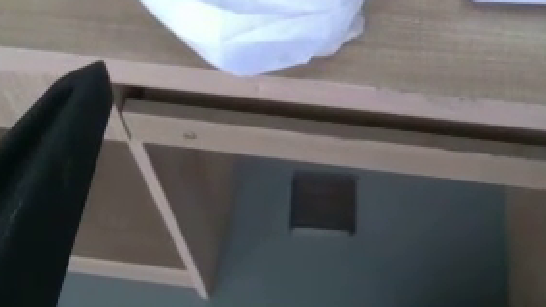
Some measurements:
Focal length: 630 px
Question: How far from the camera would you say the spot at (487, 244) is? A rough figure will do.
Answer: 110 centimeters

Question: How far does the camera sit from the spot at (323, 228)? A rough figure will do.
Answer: 111 centimeters

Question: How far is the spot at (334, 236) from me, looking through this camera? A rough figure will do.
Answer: 111 centimeters

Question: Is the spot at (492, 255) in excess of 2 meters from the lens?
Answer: Nope

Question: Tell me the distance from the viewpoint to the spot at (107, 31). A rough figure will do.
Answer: 44 centimeters

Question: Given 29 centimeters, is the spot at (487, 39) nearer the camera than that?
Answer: Nope

